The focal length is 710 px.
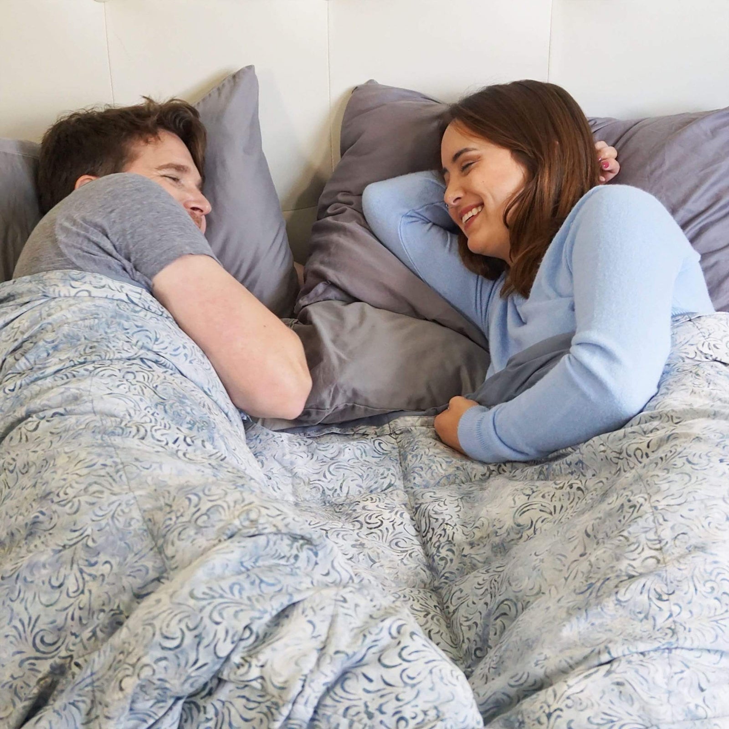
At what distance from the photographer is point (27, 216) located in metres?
1.38

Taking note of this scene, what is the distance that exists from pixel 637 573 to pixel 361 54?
1.35 metres

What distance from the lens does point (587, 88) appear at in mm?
1660

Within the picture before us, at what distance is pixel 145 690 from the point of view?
53 cm

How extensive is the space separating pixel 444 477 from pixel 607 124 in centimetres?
87

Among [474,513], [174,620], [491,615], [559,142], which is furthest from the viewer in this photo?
[559,142]

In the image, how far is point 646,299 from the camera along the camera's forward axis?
3.24 ft

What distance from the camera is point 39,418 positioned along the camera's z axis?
2.65 ft

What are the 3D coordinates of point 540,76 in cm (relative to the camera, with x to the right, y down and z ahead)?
(41, -67, 166)

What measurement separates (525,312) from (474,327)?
198mm

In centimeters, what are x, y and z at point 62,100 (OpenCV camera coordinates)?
(-66, -58, 155)

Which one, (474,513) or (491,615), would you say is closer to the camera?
(491,615)

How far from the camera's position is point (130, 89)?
5.22 feet

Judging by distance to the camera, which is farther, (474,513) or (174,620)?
(474,513)

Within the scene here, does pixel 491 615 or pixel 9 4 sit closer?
pixel 491 615

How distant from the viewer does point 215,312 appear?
3.62 feet

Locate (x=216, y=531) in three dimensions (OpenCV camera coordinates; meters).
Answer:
(-0.13, 0.15, 0.62)

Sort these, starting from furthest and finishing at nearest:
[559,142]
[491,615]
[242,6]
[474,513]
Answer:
[242,6] → [559,142] → [474,513] → [491,615]

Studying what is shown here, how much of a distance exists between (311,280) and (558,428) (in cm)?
64

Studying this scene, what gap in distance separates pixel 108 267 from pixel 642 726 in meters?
0.91

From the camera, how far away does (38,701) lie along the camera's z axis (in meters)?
0.59

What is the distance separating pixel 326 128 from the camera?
1.68 metres

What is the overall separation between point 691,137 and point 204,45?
105 cm
